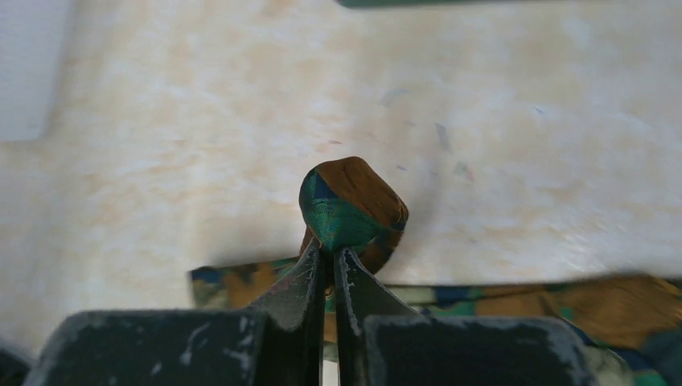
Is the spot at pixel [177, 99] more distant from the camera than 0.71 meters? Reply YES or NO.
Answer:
NO.
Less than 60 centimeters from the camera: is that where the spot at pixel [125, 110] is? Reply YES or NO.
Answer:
YES.
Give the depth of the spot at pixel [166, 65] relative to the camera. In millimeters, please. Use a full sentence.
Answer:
The range from the camera to the spot at pixel [166, 65] is 381 millimeters.
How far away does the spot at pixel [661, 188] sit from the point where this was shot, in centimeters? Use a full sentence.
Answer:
The spot at pixel [661, 188] has a depth from the camera of 21.0 centimeters.
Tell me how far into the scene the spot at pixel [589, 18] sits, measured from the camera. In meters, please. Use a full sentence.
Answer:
From where the picture was taken, the spot at pixel [589, 18] is about 0.229 meters away.
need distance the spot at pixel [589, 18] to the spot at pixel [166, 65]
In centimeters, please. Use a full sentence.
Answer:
The real-world distance between the spot at pixel [589, 18] and the spot at pixel [166, 65] is approximately 39.1 centimeters.
